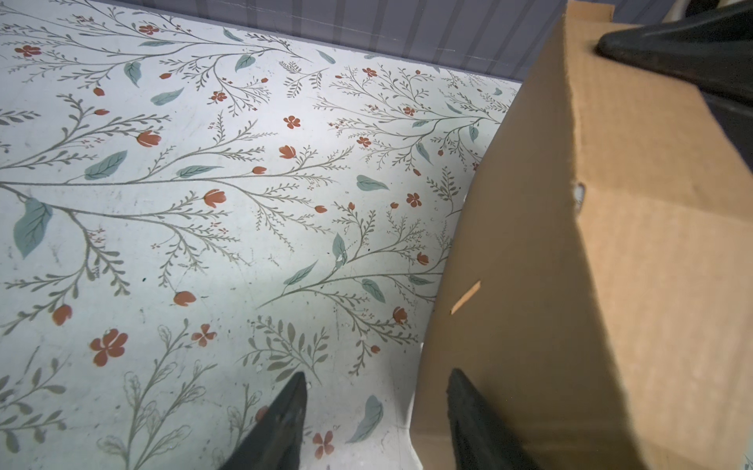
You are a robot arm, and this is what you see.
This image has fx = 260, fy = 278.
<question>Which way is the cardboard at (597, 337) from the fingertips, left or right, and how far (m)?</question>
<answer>0.047 right</answer>
